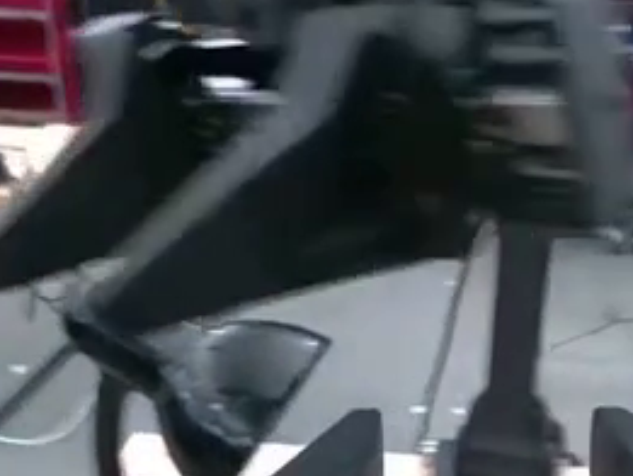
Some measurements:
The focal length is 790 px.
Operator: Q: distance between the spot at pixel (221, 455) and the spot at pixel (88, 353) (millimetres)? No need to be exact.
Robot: 104
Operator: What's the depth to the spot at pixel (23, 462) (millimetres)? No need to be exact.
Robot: 2268
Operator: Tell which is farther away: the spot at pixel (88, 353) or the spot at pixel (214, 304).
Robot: spot at pixel (88, 353)
